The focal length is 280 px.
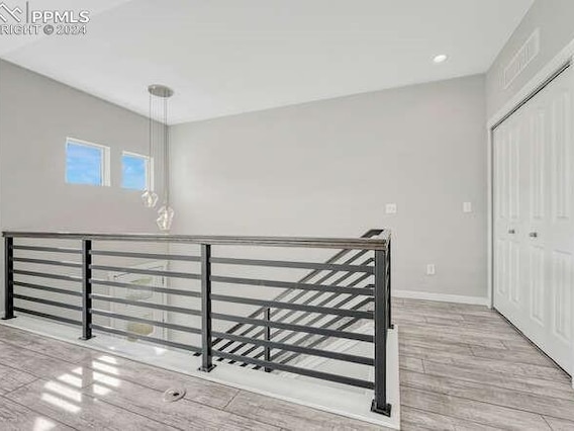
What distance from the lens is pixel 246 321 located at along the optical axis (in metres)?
1.83

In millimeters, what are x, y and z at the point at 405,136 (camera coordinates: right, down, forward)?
(1563, -1046, 3746)

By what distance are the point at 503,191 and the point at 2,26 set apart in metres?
5.22

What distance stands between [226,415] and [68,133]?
13.4 ft

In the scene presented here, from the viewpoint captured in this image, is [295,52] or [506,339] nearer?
[506,339]

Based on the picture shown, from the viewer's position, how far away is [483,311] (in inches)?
125

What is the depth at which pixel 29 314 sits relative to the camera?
9.55 ft

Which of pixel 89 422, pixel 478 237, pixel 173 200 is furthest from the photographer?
pixel 173 200

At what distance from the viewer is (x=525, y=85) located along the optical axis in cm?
237

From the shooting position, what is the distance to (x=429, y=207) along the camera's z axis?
3.65 metres

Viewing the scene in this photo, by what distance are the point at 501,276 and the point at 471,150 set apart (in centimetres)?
150

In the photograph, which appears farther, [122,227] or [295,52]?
[122,227]

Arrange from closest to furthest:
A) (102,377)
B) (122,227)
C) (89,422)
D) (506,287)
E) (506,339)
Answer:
(89,422)
(102,377)
(506,339)
(506,287)
(122,227)

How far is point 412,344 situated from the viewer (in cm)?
235

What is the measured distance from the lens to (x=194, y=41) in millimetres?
2830

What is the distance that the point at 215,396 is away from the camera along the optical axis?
1636 mm

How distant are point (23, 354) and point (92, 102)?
3383 mm

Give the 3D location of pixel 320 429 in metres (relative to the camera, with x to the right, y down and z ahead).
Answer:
(0.16, 1.04, 1.38)

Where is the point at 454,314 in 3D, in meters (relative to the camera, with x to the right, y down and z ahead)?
(1.80, 1.06, 3.07)

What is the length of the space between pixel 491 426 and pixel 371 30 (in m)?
3.04

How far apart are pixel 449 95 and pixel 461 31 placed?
99 centimetres

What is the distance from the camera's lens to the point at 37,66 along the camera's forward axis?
3287mm
